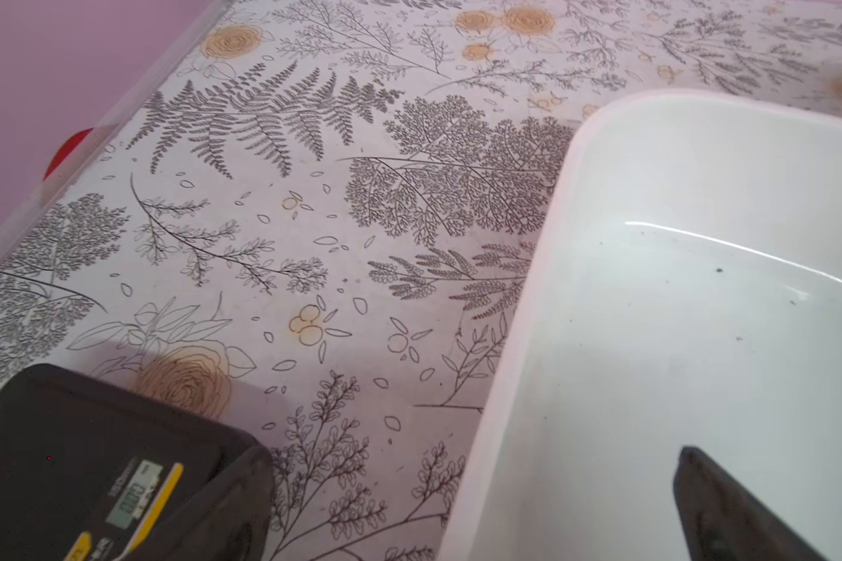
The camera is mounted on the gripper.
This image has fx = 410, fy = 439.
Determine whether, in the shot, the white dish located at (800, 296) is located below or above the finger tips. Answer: above
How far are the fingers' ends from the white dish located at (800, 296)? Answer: 0.171 m
